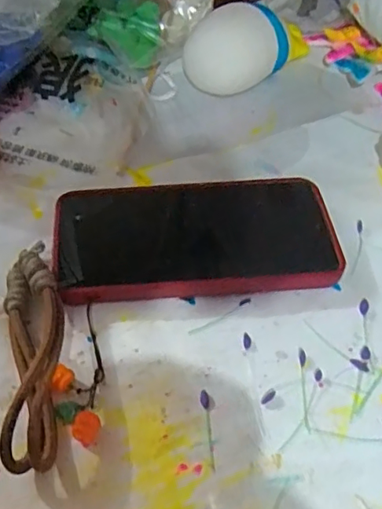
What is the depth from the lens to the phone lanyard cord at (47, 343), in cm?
28.1
